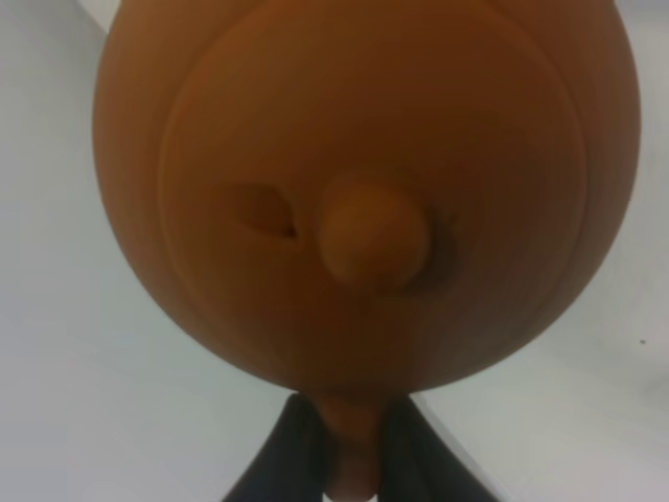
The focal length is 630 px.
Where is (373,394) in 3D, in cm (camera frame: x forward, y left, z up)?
(10.4, -0.5, -2.3)

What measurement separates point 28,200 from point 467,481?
0.25 m

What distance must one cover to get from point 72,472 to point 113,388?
0.154 feet

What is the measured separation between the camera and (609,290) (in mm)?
253

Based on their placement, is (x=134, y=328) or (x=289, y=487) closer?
(x=289, y=487)

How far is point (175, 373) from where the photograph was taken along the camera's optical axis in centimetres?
33.6

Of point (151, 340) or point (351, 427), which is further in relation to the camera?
point (151, 340)

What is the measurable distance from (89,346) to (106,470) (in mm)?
71

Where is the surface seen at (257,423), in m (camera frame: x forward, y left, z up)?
(0.370, 0.048, -0.098)

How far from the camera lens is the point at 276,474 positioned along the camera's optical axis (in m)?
0.09

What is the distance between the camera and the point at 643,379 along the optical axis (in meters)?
0.28

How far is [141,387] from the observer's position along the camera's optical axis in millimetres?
330

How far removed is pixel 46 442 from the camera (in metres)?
0.31

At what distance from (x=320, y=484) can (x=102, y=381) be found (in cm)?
24.6

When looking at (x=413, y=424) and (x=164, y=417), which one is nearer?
(x=413, y=424)

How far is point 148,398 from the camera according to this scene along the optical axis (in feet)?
1.10

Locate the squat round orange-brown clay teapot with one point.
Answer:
(366, 137)

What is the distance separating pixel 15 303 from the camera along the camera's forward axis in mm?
284
